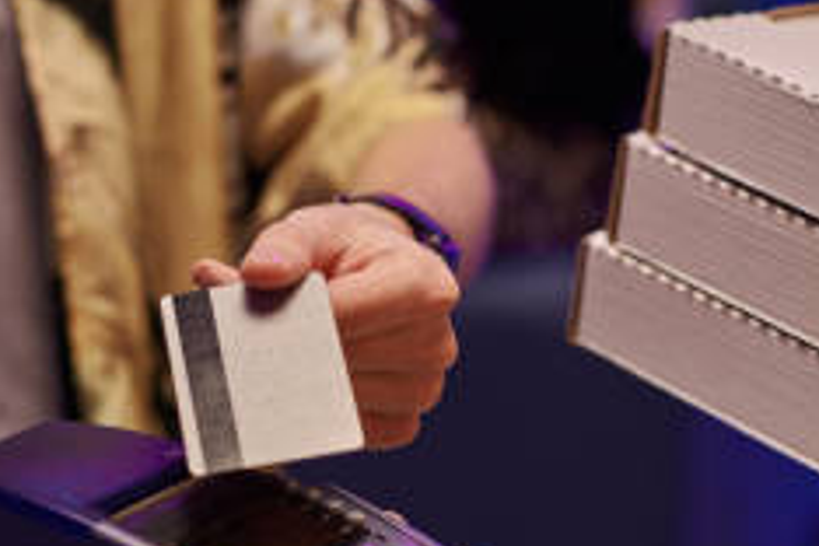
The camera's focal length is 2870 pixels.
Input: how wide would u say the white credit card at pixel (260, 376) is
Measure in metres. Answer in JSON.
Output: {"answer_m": 0.055}
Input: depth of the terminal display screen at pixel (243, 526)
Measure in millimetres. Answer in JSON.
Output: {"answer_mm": 816}
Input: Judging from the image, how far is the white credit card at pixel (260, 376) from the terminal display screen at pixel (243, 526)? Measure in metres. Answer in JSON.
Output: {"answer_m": 0.044}
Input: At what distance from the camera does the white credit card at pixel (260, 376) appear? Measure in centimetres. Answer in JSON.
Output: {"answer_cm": 80.9}
